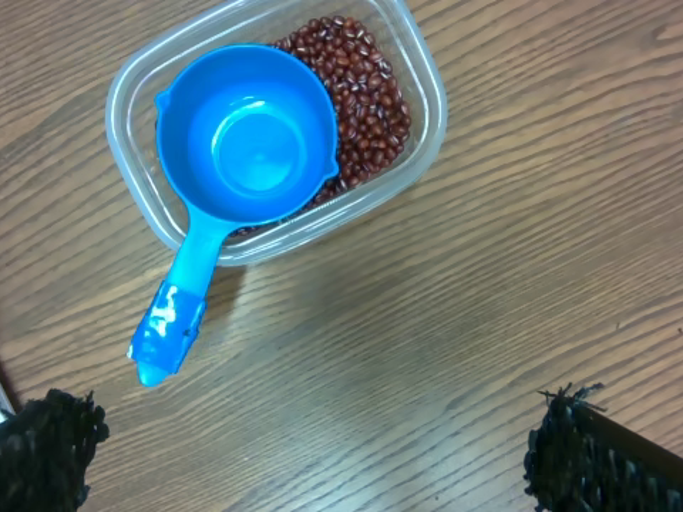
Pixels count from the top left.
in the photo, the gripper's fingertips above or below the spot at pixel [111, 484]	above
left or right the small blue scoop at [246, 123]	left
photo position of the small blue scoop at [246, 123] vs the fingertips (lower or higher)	higher
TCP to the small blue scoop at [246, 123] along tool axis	8 inches
